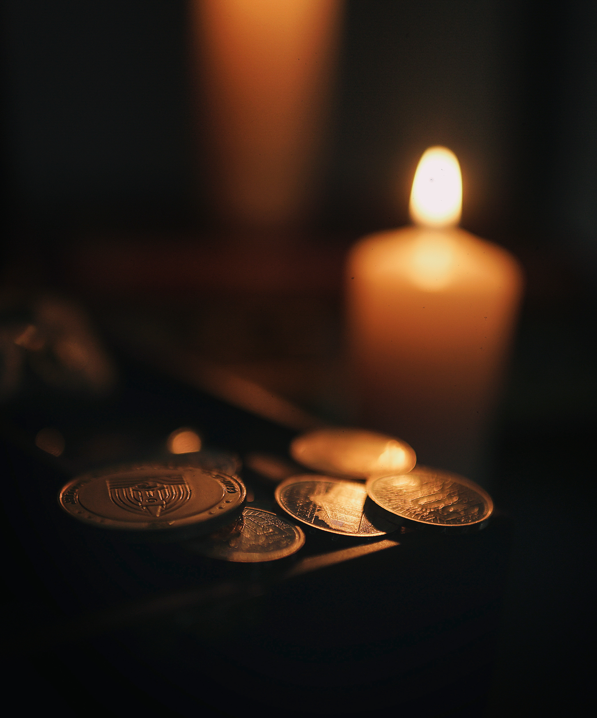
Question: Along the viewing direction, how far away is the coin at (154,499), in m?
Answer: 0.160

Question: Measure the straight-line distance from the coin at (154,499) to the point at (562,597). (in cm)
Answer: 9.7

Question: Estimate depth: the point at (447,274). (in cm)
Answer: 17.9

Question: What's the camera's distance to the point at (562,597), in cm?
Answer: 19.4

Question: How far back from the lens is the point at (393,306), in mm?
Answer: 181

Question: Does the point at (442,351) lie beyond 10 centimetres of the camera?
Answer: yep

